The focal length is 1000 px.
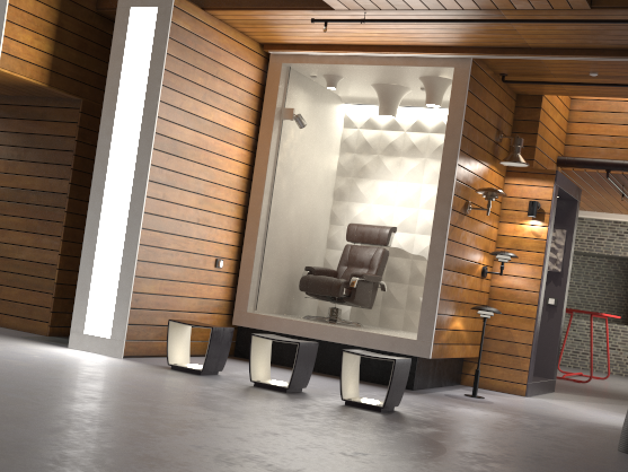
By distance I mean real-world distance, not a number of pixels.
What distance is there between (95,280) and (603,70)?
4.84 metres

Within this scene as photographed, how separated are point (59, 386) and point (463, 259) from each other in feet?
15.5

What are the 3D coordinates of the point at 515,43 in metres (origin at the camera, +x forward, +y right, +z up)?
(8.56, 1.68, 1.61)

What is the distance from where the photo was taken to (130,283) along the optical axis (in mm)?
8178

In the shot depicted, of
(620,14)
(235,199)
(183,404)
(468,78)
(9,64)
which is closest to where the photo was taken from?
(183,404)

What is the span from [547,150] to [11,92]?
5.62m

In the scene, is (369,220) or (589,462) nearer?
(589,462)

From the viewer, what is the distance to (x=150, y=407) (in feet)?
18.7

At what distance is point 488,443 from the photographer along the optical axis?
6378mm

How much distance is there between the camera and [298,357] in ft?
24.3

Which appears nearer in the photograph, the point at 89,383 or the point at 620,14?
the point at 89,383

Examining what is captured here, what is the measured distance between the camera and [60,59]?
883cm

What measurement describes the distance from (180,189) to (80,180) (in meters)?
1.16

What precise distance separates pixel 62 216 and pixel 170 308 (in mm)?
1408

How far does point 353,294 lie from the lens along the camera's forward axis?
32.8 ft

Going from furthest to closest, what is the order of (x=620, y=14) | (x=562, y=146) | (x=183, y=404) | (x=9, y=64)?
(x=562, y=146) → (x=9, y=64) → (x=620, y=14) → (x=183, y=404)

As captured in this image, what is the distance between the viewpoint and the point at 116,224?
829cm

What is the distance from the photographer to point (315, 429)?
5818 mm

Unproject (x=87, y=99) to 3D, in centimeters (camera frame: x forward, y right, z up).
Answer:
(924, -212, 127)

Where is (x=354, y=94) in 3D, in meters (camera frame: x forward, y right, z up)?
(10.91, 0.43, 1.53)

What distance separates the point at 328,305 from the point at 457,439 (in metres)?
4.92

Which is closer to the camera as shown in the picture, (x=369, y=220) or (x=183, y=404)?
(x=183, y=404)

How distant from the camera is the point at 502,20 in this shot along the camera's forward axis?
7706mm
